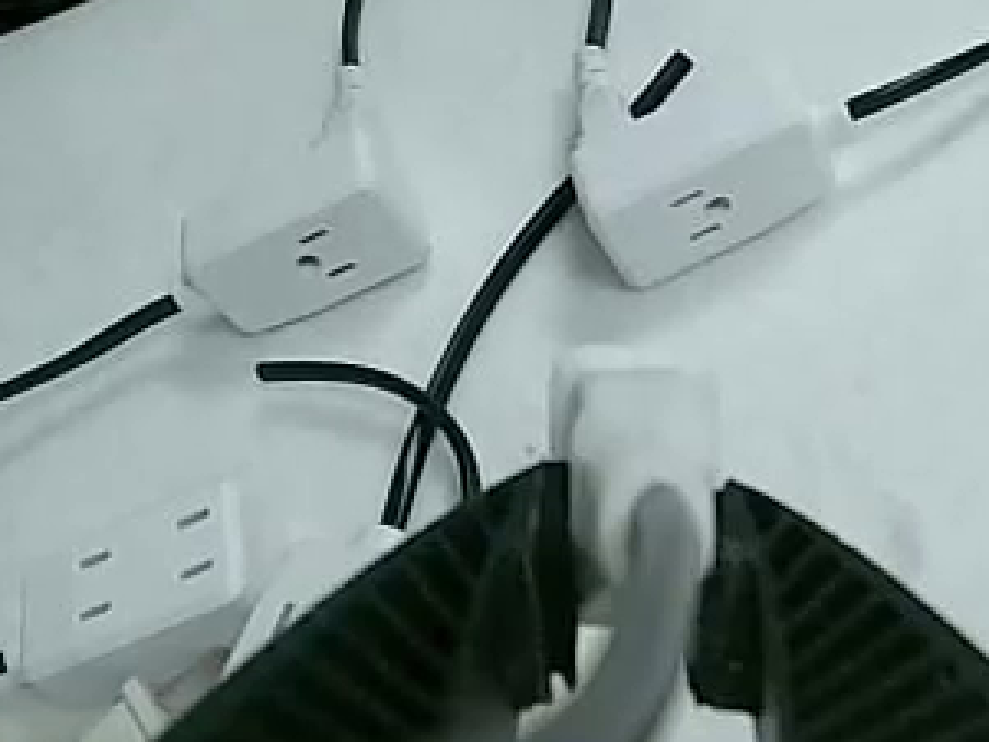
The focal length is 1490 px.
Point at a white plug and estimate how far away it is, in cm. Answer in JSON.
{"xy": [149, 592], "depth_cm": 28.3}
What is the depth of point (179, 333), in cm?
35.1
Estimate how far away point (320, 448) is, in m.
0.319
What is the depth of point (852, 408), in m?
0.282
